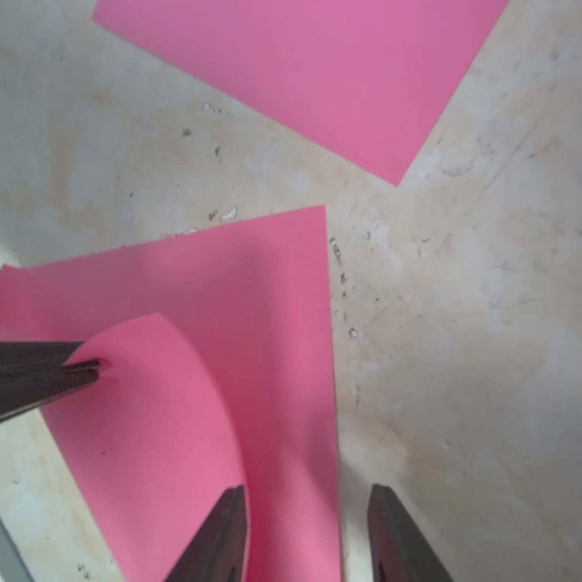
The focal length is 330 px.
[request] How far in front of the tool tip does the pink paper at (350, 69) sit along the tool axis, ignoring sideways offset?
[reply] 0.077 meters
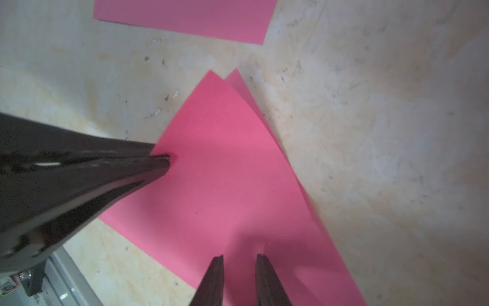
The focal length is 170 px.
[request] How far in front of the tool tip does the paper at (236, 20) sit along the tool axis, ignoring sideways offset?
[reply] 0.061 meters
